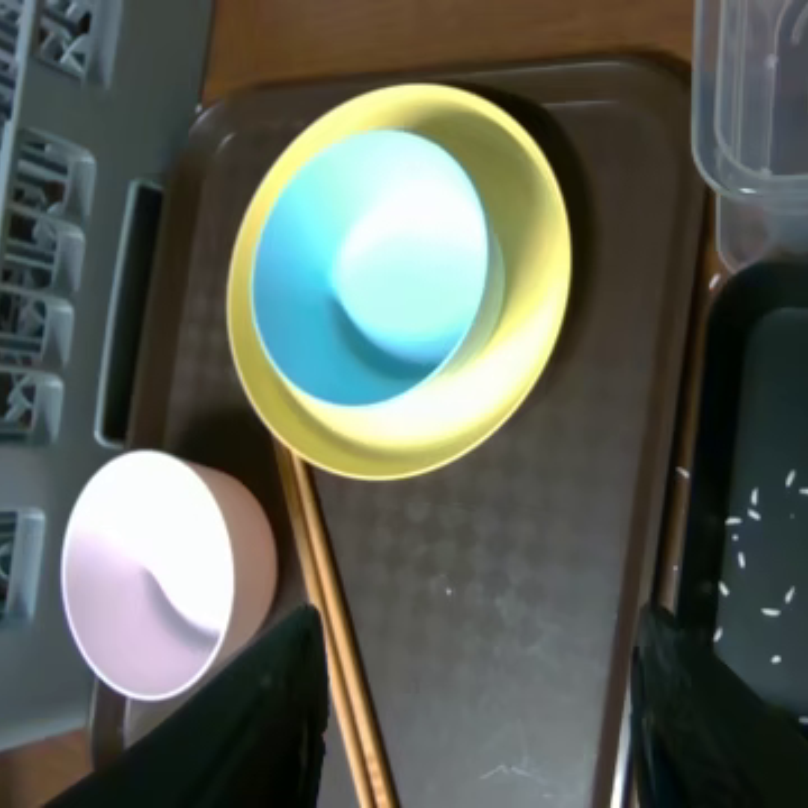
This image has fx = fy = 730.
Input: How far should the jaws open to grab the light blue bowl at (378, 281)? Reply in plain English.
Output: My estimate is 11.5 cm.
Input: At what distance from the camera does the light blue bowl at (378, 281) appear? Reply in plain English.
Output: 35.5 cm, roughly.
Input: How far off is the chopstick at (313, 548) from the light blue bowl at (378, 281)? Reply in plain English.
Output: Roughly 13.7 cm in a straight line.
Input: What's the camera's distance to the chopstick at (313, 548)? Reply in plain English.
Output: Its depth is about 36.5 cm.
